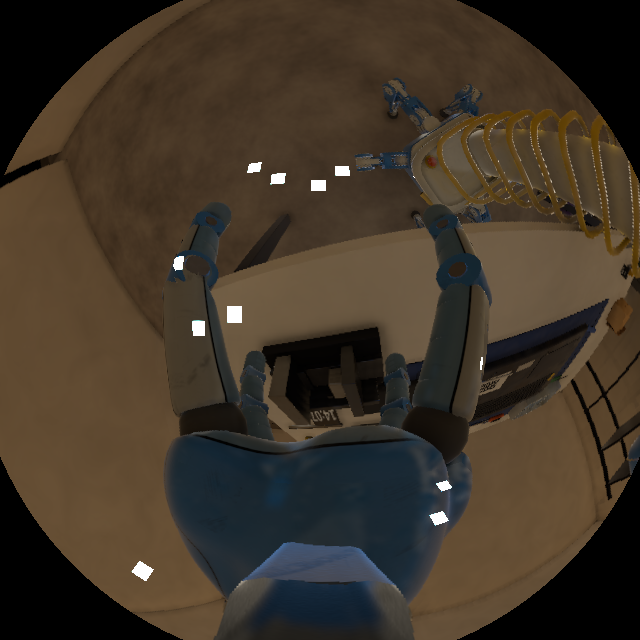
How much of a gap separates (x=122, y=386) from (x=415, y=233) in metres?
1.841

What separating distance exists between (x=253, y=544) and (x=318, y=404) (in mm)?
370

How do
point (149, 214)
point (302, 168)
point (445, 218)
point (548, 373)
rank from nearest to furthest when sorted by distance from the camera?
point (445, 218)
point (548, 373)
point (302, 168)
point (149, 214)

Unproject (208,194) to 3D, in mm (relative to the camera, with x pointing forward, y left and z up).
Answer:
(792, 542, 610)

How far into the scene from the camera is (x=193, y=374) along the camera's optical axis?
4.3 centimetres

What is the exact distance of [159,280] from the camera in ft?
3.654

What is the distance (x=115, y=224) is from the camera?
0.807 meters

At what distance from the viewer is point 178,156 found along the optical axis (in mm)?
633

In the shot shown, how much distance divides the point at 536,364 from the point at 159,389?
7.401 feet

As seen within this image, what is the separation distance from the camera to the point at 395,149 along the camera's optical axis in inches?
25.54

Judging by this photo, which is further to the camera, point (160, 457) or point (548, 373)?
point (160, 457)

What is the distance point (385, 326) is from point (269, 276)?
192 mm

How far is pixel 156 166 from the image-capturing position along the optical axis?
64.0 centimetres

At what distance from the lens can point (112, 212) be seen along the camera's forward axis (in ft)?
2.453

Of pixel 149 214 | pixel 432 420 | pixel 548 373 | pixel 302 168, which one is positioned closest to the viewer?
pixel 432 420

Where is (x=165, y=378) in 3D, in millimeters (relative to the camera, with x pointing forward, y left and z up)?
(1434, 1347, -510)

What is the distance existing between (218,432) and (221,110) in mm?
1138

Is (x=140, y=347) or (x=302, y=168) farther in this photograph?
(x=140, y=347)

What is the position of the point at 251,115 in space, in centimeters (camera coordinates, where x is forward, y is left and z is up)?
(55.3, 29.2, 87.1)

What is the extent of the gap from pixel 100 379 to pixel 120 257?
0.870 meters

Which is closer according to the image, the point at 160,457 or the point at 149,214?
the point at 149,214

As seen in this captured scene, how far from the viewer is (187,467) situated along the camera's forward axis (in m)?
0.027

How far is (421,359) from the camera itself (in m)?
0.377
